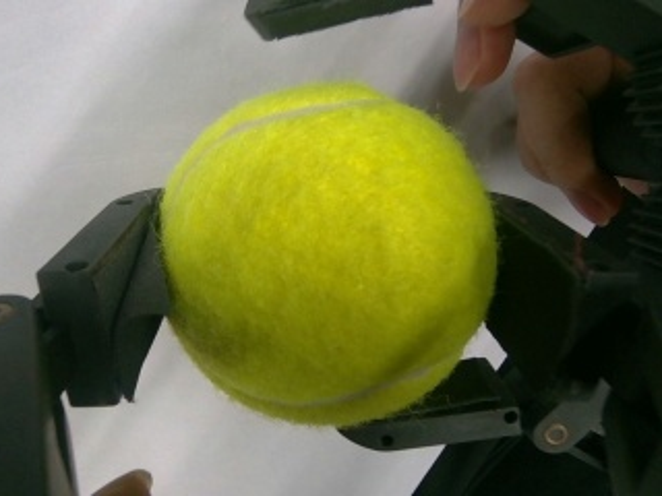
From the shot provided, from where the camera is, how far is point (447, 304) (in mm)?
67

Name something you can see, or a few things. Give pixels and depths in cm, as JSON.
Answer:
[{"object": "ball", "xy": [327, 253], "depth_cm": 5.8}]

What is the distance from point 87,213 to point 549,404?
0.469 feet

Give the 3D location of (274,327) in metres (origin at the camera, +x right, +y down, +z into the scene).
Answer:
(-0.008, 0.011, 0.062)

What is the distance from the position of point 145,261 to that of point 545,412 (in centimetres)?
9.2

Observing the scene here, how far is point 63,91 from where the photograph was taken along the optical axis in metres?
0.134

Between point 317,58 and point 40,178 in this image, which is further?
point 317,58

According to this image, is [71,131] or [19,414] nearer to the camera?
[19,414]

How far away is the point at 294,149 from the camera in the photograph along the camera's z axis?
61 mm

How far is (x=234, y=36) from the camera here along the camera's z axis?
5.86 inches

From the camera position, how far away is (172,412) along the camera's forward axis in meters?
0.167

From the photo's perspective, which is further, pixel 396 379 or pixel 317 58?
pixel 317 58

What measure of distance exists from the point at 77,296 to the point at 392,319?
1.77 inches

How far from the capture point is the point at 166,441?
0.554 ft

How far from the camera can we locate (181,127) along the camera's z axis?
14.8 cm

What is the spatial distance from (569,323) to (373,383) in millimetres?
33

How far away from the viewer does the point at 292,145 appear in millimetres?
61

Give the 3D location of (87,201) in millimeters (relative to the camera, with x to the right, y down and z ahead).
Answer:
(-80, -15, 142)
